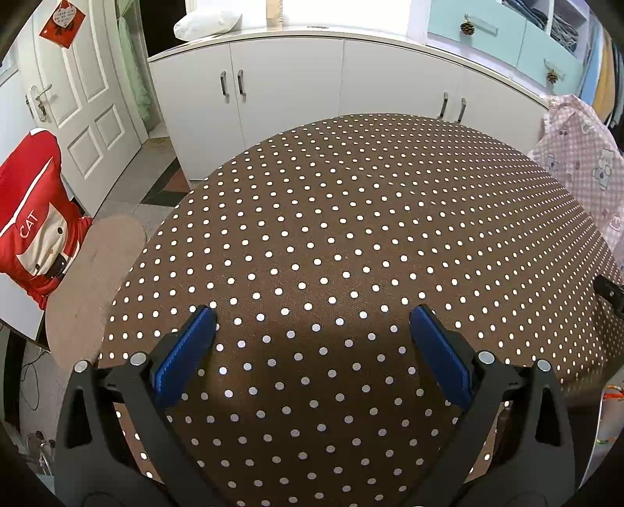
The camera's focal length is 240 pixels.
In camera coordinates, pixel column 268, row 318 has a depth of 11cm.
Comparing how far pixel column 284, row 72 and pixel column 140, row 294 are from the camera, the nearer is pixel column 140, row 294.
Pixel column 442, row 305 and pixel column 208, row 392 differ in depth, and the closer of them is pixel column 208, row 392.
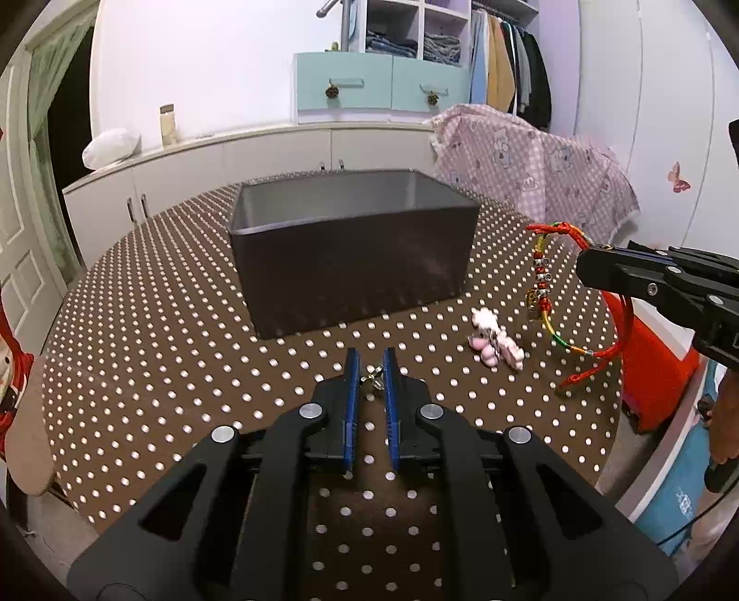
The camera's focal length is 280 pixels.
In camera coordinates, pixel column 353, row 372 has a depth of 10cm.
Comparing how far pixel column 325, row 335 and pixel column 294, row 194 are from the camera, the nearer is pixel column 325, row 335.
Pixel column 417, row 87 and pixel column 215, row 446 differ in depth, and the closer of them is pixel column 215, row 446.
